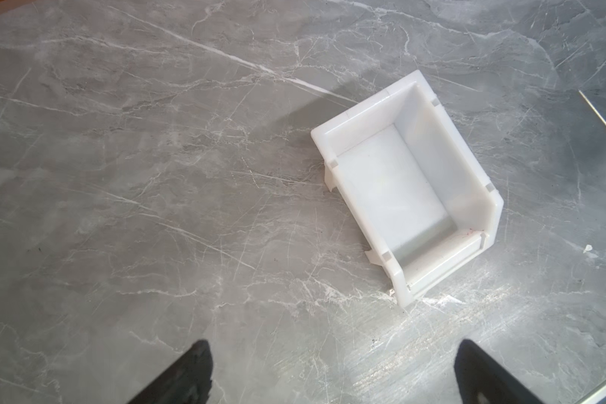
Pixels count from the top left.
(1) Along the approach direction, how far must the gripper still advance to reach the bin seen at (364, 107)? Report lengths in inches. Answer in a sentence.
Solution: Counting only the direction the gripper points, the bin seen at (364, 107) is ahead of the jaw tips by 7 in.
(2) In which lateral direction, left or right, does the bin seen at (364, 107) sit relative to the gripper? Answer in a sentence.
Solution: The bin seen at (364, 107) is positioned to the gripper's right.
